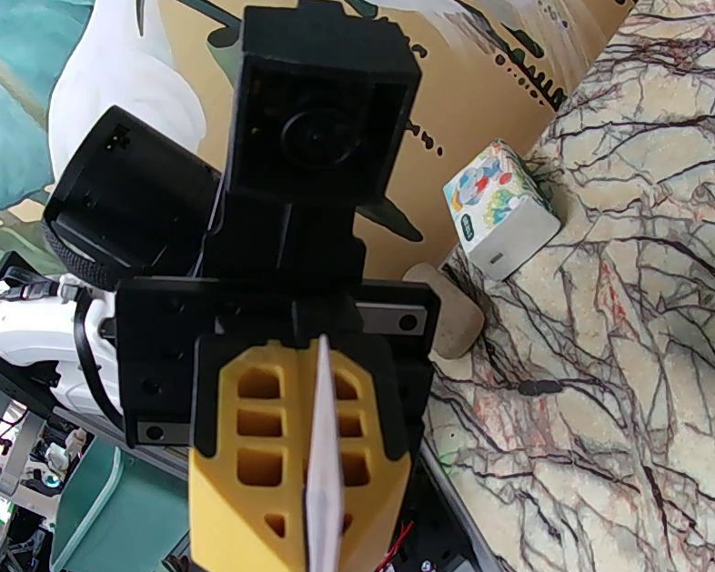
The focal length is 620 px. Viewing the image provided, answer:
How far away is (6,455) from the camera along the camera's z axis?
0.76 metres

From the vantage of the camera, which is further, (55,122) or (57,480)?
(57,480)

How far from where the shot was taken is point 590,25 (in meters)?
0.73

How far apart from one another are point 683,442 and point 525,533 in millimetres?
135

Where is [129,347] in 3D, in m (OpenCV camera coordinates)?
(-0.068, 0.018, 0.173)

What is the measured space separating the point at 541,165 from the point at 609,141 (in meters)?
0.10

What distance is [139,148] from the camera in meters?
0.23

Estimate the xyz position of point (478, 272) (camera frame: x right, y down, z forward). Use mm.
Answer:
(128, -15, 643)

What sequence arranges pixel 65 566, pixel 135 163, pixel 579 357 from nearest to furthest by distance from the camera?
pixel 135 163 < pixel 579 357 < pixel 65 566

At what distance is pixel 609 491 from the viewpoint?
1.208 feet

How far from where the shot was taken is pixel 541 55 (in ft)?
2.41

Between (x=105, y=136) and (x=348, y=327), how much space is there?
0.13 metres

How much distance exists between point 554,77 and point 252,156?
70.9 centimetres

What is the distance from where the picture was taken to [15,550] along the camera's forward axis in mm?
3245

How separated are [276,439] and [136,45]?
0.62 meters

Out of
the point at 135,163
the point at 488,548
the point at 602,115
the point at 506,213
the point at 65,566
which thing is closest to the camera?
the point at 135,163

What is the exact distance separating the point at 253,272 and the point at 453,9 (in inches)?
24.44

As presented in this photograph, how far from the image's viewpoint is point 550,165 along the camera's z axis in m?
0.64

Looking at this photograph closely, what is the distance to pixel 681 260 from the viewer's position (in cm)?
42.1

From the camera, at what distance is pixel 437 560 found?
0.45 m

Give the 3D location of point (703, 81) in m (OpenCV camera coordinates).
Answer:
(0.336, -0.204, 0.492)

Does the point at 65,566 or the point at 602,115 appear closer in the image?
the point at 602,115

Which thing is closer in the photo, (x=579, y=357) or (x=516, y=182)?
(x=579, y=357)
